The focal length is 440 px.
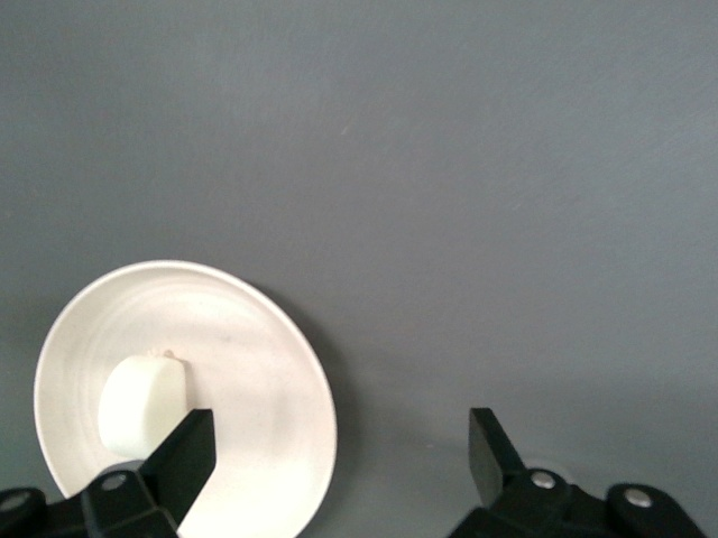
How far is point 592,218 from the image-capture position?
0.243 m

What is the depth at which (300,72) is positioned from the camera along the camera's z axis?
0.842 ft

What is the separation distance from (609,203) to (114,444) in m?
0.315

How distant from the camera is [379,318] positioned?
0.266 metres

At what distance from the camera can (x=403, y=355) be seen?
0.267 m

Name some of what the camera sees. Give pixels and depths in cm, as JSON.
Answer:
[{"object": "bun", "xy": [139, 404], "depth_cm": 25.1}, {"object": "plate", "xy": [264, 369], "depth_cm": 27.2}]

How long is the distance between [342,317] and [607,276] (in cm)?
15.6

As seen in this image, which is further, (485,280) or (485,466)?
(485,280)

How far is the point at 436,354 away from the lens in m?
0.264

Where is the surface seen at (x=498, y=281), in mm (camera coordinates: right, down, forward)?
(80, 7, 254)

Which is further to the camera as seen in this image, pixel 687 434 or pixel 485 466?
pixel 687 434

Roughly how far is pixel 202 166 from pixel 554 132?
0.210 metres

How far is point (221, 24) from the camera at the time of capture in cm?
26.0

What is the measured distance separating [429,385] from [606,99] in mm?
191

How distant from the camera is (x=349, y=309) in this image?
0.268 metres

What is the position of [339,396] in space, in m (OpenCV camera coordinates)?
(-0.014, 0.080, 0.276)

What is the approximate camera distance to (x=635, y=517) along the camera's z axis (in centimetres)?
9.0

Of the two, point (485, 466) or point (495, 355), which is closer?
point (485, 466)
